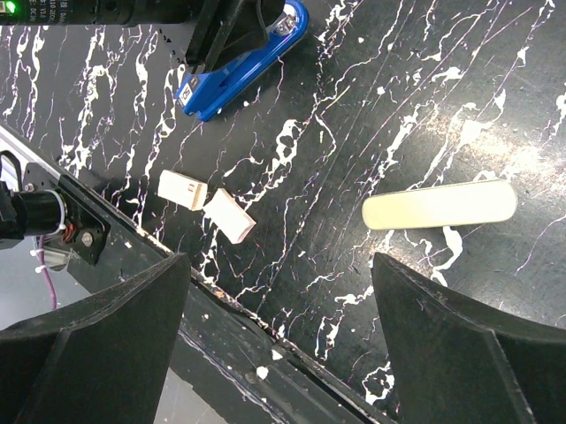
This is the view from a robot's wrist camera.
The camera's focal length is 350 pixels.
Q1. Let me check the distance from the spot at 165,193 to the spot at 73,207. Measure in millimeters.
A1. 191

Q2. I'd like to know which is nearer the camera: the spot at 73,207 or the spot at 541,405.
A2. spot at 541,405

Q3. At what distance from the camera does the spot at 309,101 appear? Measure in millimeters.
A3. 327

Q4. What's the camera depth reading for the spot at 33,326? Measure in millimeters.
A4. 72

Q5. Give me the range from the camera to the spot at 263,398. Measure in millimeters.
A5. 381

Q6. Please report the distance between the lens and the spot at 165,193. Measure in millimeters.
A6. 392

